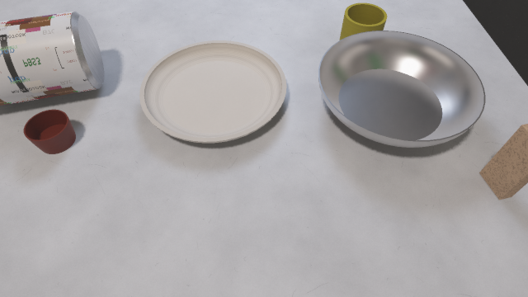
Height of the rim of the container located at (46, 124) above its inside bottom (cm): 1.7 cm
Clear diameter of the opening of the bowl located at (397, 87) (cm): 14.5 cm
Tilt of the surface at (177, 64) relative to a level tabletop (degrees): 30 deg
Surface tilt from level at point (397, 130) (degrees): 0 deg
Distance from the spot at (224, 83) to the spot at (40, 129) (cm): 17.7 cm
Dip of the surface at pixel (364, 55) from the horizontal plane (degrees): 45 deg
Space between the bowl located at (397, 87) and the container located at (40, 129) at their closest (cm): 22.6 cm
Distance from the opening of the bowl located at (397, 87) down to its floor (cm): 3.1 cm
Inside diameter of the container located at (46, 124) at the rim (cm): 3.4 cm
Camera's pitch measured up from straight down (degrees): 37 deg
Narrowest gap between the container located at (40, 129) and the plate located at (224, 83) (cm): 6.2 cm
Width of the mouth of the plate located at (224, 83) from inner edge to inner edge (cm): 13.5 cm
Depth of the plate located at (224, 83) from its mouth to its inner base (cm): 1.3 cm
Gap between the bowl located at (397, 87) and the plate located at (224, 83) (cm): 3.3 cm
